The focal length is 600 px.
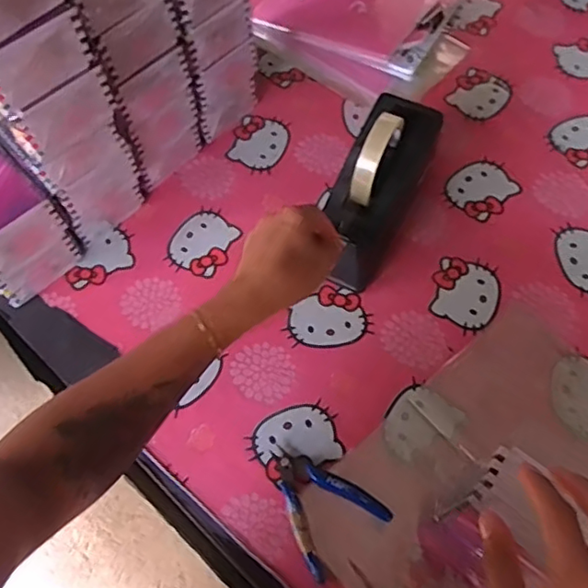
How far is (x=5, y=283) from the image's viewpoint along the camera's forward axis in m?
0.64

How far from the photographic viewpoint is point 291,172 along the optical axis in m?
0.75

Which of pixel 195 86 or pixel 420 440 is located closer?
pixel 420 440

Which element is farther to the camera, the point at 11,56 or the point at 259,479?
the point at 259,479

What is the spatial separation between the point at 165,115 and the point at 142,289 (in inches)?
7.80

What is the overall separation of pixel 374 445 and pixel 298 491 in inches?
3.46

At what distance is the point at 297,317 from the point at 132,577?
1043 mm

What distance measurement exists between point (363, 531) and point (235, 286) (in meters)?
0.27

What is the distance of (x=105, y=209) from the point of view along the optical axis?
0.69m

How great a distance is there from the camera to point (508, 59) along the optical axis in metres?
0.83

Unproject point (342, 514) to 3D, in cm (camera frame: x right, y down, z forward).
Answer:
(4.7, 21.2, 57.2)

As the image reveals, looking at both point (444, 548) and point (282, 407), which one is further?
point (282, 407)

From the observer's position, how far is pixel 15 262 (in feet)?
2.06

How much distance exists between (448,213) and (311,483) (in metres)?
0.35

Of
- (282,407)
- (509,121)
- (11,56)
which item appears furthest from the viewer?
(509,121)

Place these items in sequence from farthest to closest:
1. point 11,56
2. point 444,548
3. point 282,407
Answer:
point 282,407
point 444,548
point 11,56

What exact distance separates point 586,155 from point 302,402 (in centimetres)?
47.3

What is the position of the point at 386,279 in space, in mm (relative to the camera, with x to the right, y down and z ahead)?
(104, -16, 670)

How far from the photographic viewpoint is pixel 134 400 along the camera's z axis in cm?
43.8

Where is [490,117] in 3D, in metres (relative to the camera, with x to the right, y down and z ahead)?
(0.256, -0.231, 0.782)

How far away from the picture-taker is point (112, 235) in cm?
71.6

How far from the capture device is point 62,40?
489 millimetres

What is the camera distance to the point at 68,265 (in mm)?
691
